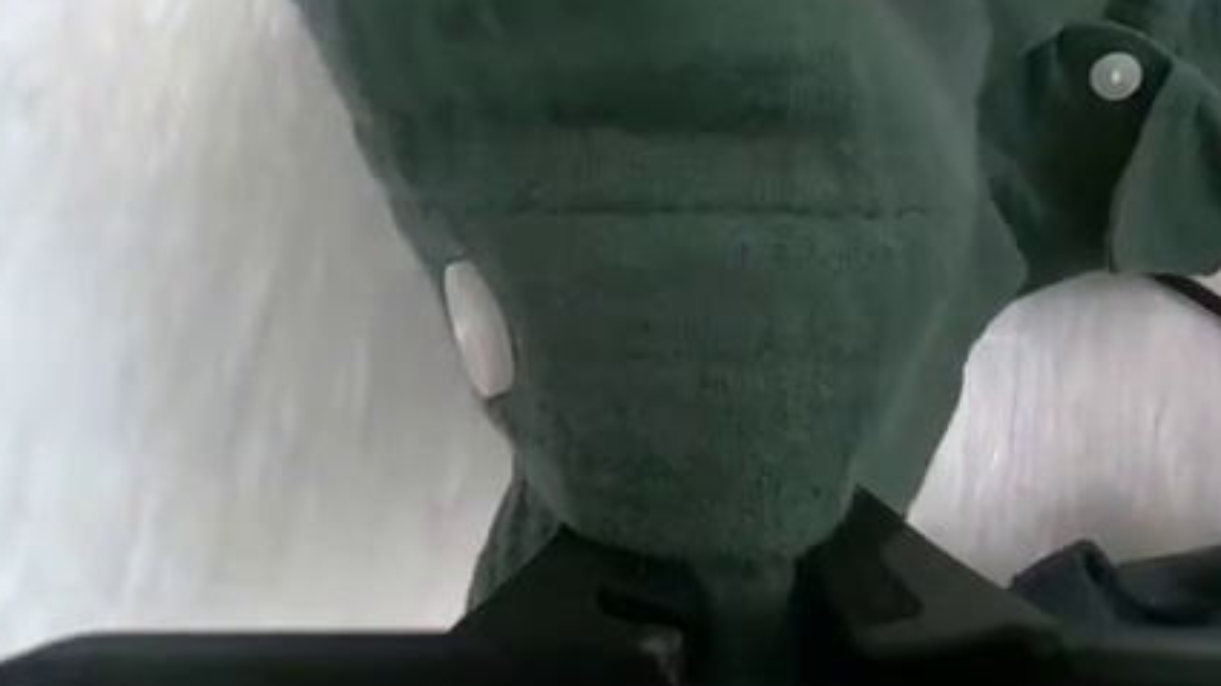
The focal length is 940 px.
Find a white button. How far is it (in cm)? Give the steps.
Position in the image: (478, 322)
Endpoints: (457, 261), (501, 392)
Size in pixels = √((501 − 457)² + (392 − 261)²) = 138 px
Actual size ≈ 1.3 cm
Distance = focal length × actual size / size in pixels = 940 × 1.3 / 138 = 8.9 cm
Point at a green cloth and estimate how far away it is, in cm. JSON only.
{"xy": [759, 153], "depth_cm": 8.1}
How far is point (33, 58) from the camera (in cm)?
22.6
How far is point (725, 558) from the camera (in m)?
0.072
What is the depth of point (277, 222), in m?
0.231
